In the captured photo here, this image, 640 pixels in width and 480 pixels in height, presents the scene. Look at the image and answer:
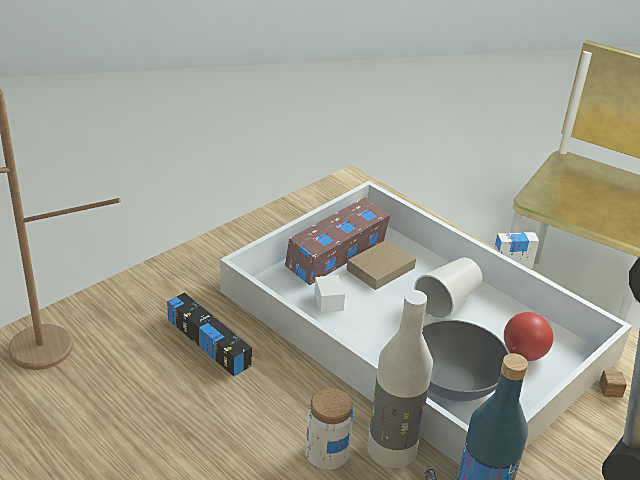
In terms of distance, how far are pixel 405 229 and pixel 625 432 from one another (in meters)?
0.772

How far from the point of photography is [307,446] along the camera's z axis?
52.66 inches

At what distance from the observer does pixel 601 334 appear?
1.575 metres

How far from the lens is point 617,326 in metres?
1.544

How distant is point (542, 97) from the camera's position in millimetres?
4355

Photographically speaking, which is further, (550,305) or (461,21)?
(461,21)

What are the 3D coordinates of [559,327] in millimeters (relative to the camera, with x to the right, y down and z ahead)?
(432, 158, 1630)

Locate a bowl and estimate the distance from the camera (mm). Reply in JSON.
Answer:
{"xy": [463, 359], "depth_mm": 1534}

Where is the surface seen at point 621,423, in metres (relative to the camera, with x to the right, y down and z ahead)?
(0.485, 0.295, 1.453)

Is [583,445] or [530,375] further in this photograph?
[530,375]

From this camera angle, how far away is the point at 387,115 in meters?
4.116

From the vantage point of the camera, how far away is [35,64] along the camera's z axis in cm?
419.7

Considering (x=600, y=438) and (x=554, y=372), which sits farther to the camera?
(x=554, y=372)

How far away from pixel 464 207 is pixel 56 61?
2.041m

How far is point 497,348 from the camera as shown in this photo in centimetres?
150.4

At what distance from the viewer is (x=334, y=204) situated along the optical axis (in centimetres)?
178.6

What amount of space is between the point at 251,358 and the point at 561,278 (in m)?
1.970

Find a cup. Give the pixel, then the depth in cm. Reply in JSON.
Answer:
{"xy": [455, 280], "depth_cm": 159.5}

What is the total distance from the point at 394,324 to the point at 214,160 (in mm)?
2231
